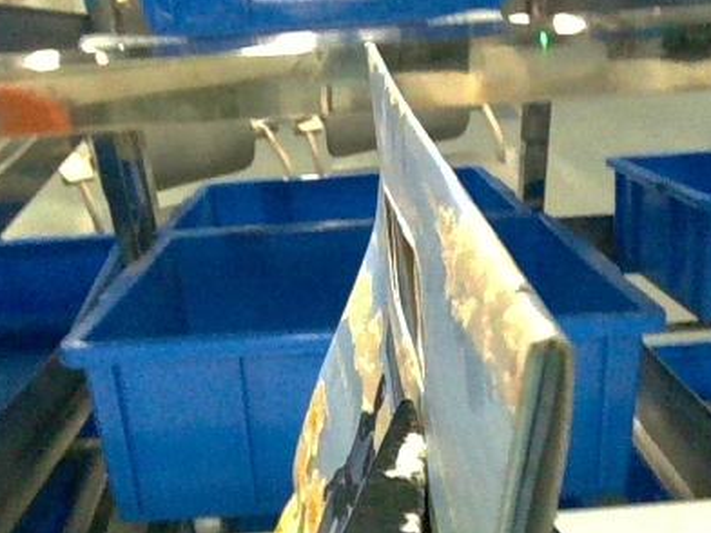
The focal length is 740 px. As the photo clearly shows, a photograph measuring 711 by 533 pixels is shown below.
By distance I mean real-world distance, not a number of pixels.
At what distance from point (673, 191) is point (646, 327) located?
461 millimetres

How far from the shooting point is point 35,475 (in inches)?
28.98

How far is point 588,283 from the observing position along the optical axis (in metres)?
0.683

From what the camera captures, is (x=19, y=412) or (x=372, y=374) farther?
(x=19, y=412)

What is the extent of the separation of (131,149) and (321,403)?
38.86 inches

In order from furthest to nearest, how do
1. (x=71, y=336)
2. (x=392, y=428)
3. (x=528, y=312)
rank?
1. (x=71, y=336)
2. (x=392, y=428)
3. (x=528, y=312)

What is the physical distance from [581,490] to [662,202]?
53.7 centimetres

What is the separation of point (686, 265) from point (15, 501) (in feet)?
2.757

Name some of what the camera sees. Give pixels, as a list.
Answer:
- flower gift bag (459, 303)

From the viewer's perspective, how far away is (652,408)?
0.738 m

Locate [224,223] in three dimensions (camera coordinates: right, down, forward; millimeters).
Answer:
(-210, -68, 1176)

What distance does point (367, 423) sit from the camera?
0.481ft

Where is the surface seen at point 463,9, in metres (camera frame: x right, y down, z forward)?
(0.095, -0.227, 0.647)

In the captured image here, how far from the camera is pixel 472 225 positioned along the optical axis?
80 millimetres

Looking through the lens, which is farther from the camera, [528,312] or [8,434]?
[8,434]

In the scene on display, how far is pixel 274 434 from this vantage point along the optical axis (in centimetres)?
59.4

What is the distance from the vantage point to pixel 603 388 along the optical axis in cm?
58.6

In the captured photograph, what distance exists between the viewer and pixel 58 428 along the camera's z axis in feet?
2.710
